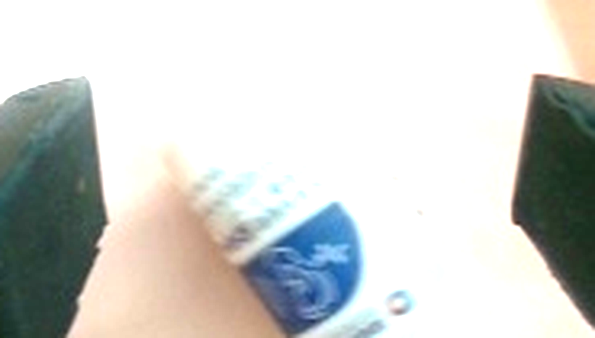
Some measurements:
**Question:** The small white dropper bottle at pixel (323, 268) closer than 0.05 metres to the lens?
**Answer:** no

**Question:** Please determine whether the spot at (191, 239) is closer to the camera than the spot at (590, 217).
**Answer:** no

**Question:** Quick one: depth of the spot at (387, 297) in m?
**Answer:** The depth is 0.102 metres.

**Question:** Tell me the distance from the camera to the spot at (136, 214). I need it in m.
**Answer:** The depth is 0.128 metres.

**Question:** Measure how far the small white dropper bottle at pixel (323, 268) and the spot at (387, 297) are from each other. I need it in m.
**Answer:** 0.010 metres or so.

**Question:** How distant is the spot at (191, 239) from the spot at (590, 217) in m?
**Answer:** Roughly 0.069 metres in a straight line.

